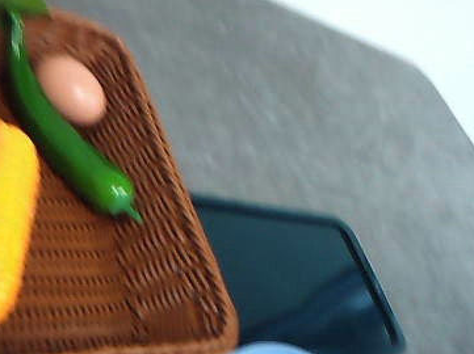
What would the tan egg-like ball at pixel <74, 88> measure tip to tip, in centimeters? 6 centimeters.
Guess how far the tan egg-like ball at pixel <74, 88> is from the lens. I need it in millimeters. 436 millimeters.
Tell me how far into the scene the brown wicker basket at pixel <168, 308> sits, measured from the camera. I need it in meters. 0.39 meters.
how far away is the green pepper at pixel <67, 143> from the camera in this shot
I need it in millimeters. 413 millimeters.
